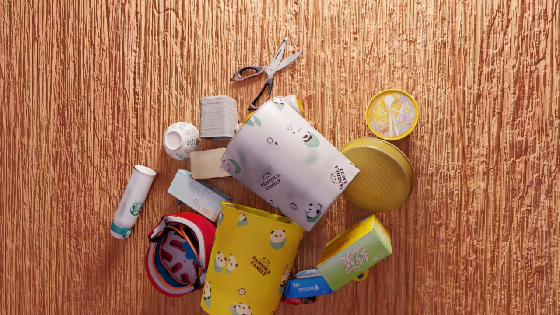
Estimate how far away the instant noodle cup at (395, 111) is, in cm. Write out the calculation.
Opposite edges: (365, 114), (418, 114)
Physical span: about 12.9 cm
Span in the image = 418 - 365 = 53 px
Focal length: about 400 px
Depth = focal length * physical span / span in the image = 400 * 12.9 / 53 = 97.4 cm
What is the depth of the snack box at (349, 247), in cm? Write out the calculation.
Opposite edges: (320, 273), (386, 229)
Physical span: about 18.8 cm
Span in the image = sqrt((386 - 320)^2 + (273 - 229)^2) = 79 px
Depth = focal length * physical span / span in the image = 400 * 18.8 / 79 = 95.2 cm
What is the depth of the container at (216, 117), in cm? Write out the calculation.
Opposite edges: (218, 95), (218, 140)
Physical span: about 12.4 cm
Span in the image = 140 - 95 = 45 px
Depth = focal length * physical span / span in the image = 400 * 12.4 / 45 = 110.2 cm
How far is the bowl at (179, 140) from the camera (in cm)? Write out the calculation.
Opposite edges: (181, 121), (181, 160)
Physical span: about 11.2 cm
Span in the image = 160 - 121 = 39 px
Depth = focal length * physical span / span in the image = 400 * 11.2 / 39 = 114.9 cm
